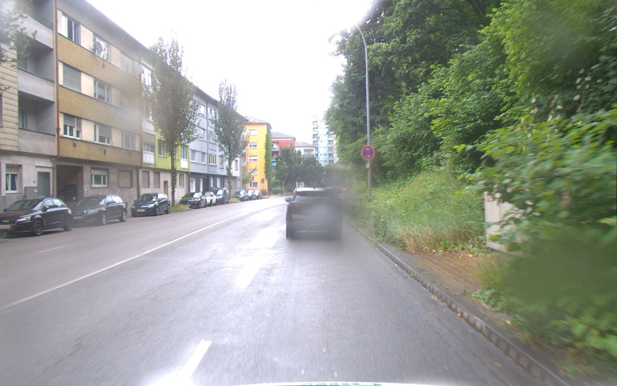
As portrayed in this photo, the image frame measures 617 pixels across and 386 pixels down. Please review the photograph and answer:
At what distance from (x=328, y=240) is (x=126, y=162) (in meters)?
29.3

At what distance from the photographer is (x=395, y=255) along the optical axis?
11905 millimetres

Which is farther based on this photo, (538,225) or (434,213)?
(434,213)

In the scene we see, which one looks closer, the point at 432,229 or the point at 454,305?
the point at 454,305

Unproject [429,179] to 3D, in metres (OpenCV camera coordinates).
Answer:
(4.76, -0.38, 21.26)

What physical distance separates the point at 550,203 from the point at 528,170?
998mm

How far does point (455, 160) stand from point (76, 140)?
24.6 metres

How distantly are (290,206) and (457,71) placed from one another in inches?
289

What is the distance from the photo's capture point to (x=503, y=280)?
6310 millimetres

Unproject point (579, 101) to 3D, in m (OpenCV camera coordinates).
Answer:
(5.96, -1.90, 11.64)

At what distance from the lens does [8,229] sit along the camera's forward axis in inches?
759

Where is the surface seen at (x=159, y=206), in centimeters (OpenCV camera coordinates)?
(-1045, 107, 3522)

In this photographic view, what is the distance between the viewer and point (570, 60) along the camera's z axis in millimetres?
12577

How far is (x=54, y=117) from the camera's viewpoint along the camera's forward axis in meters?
30.3

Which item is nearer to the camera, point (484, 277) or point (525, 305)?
point (525, 305)

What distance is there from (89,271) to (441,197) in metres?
10.8

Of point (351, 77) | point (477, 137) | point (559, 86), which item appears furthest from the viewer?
point (351, 77)

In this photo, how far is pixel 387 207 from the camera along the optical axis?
59.6 feet

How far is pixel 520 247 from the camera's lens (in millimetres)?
5085

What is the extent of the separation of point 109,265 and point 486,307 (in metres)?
7.94

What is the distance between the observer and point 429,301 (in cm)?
746

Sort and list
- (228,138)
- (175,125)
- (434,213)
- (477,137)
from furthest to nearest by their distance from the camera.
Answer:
(228,138) > (175,125) > (477,137) > (434,213)

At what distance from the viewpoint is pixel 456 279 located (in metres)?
8.45
